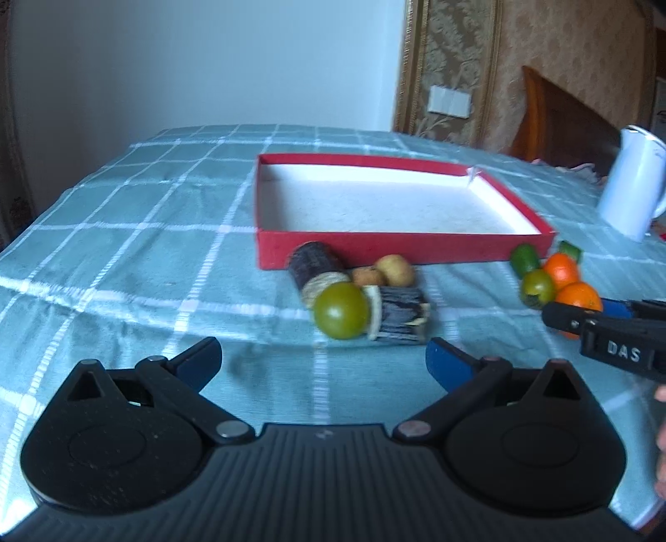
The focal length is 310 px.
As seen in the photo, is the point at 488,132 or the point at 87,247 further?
the point at 488,132

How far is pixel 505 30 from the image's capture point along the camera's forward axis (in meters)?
0.778

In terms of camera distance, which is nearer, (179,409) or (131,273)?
(179,409)

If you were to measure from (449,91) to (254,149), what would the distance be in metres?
0.727

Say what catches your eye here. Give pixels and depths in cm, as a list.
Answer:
- green round fruit (342, 311): 16.7 cm

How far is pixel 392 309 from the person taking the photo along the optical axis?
0.543ft

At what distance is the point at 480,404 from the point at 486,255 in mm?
218

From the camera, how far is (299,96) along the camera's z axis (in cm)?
80.9

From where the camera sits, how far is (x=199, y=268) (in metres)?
0.226

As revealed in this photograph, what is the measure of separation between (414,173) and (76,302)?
1.327 feet

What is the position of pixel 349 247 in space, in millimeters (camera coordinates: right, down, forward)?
(18, -11, 222)

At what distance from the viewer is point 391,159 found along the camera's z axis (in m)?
0.384

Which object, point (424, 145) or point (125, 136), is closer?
point (424, 145)

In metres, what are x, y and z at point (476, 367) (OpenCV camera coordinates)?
(0.051, 0.035, 0.092)

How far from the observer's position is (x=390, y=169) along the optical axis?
38.6 centimetres

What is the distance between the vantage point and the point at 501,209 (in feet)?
1.173

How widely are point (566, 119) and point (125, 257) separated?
165.2 centimetres

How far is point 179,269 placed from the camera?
221 millimetres
